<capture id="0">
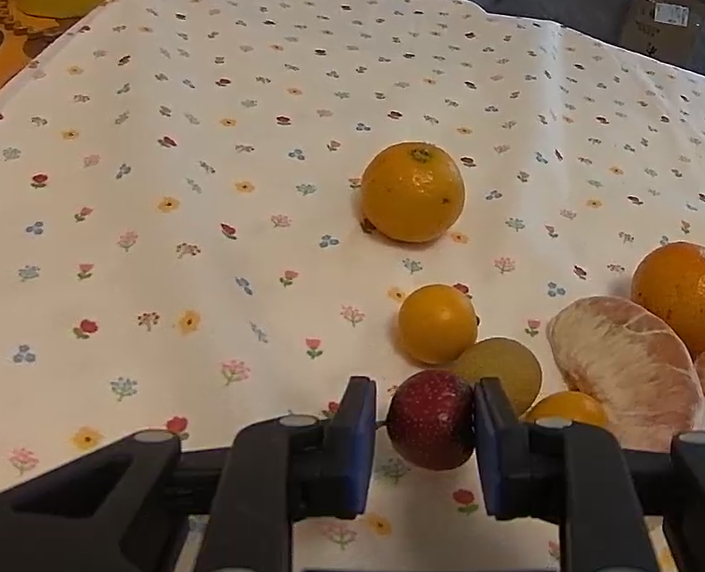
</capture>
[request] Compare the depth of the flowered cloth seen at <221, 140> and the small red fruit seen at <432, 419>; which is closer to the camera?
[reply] the small red fruit
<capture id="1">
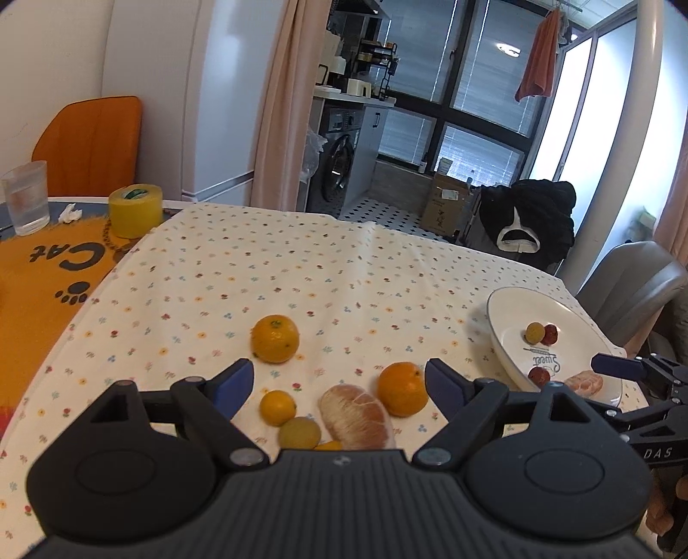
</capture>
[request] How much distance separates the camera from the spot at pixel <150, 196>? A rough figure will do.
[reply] 360 mm
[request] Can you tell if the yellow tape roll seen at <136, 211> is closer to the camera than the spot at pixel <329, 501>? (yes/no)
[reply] no
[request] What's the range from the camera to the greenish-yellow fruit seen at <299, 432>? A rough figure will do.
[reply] 188 mm
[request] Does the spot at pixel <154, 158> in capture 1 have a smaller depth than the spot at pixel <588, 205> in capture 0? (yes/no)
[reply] no
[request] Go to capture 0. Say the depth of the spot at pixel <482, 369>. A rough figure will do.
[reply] 187 mm
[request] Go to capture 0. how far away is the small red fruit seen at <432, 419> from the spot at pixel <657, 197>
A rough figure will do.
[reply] 234 mm
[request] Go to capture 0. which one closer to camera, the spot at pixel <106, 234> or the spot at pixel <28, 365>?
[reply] the spot at pixel <28, 365>
